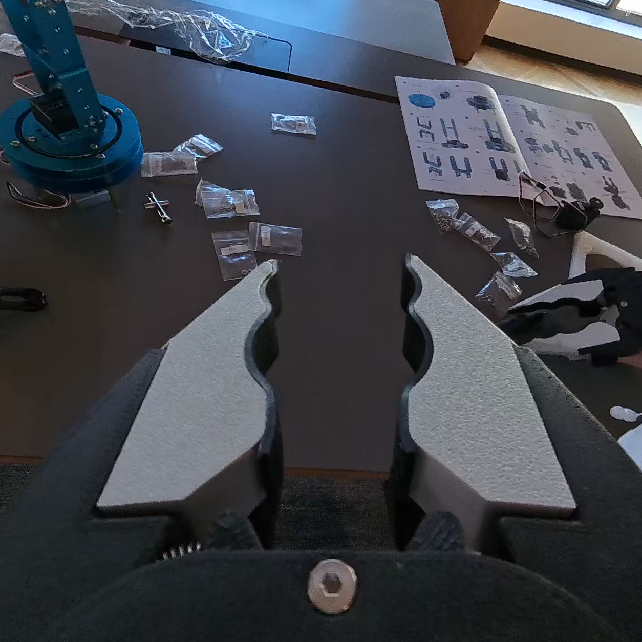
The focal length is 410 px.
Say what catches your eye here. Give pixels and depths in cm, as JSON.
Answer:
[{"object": "open manual", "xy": [513, 143], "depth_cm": 65.1}, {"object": "cross wrench", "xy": [157, 206], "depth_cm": 46.4}]

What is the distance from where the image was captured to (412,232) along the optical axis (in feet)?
1.727

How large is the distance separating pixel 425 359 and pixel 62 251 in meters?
0.445

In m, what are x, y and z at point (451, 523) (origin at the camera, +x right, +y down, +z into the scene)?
(0.019, 0.029, 0.060)

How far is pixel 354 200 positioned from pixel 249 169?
14.1cm

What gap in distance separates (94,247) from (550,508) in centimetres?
47.0

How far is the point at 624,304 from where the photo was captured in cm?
40.8

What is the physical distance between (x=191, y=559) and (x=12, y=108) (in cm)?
50.8

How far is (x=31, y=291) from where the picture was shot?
0.391 meters

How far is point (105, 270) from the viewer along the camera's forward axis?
0.425 metres

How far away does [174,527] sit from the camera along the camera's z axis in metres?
0.066

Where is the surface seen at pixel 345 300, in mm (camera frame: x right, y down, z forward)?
(29, -24, 457)

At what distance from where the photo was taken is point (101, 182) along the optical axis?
409mm

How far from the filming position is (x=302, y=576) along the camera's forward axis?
0.053 meters

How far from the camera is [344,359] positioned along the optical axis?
422 millimetres
